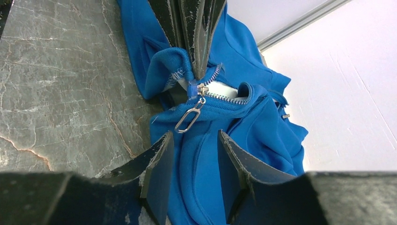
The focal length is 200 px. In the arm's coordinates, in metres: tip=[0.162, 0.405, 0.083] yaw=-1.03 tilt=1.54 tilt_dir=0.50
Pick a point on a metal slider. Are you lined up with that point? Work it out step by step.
Metal slider: at (201, 89)
Spot straight below the gripper: (135, 162)
Error right in the image ≈ -0.012 m, ignoring height (the point only appears right of the landing spot because of the viewpoint)
Error up in the image ≈ 0.029 m
Image right, in the arm's axes = (cos(yaw), sin(yaw)) = (cos(-1.03), sin(-1.03)) = (0.515, -0.857)
Image up, in the arm's axes = (-sin(yaw), cos(yaw)) = (0.857, 0.515)
Move = error right × image right + error up × image up = -0.012 × (0.515, -0.857) + 0.029 × (0.857, 0.515) = (0.019, 0.025) m
New position = tip + move = (0.162, 0.405) + (0.019, 0.025) = (0.181, 0.430) m
Distance to move = √(0.019² + 0.025²) = 0.031 m
Lined up (within 0.02 m)? 0.031 ≥ 0.02, so no
